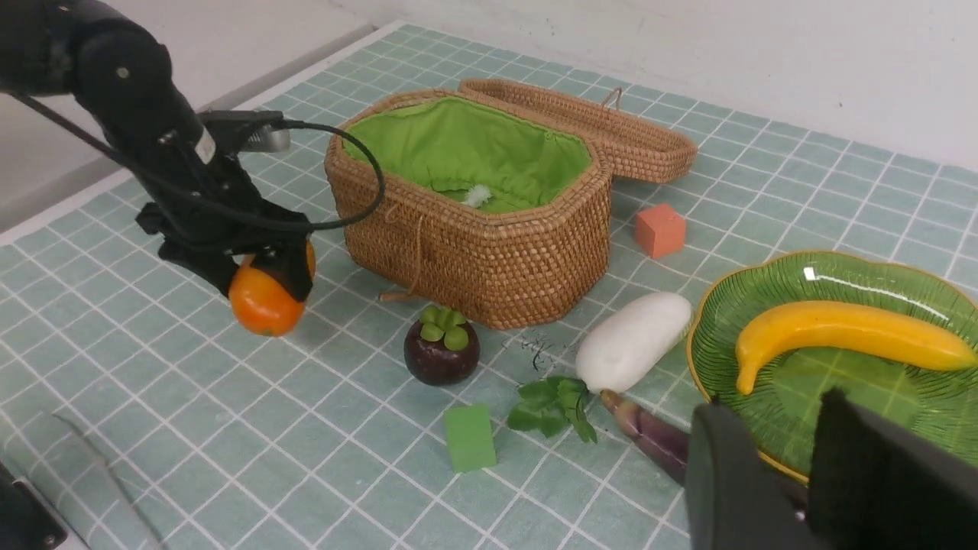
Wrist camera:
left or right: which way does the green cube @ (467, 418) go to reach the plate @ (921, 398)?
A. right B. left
A

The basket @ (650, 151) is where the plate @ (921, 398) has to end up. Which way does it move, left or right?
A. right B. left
B

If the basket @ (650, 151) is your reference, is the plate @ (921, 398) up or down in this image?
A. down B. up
A

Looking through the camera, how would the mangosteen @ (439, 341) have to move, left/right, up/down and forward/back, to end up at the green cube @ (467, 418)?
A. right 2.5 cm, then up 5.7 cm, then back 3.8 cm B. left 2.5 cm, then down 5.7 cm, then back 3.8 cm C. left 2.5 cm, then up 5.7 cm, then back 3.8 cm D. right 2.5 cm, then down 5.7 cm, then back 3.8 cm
D

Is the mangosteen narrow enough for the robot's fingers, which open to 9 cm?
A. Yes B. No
A

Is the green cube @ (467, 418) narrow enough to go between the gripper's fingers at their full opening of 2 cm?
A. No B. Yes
A

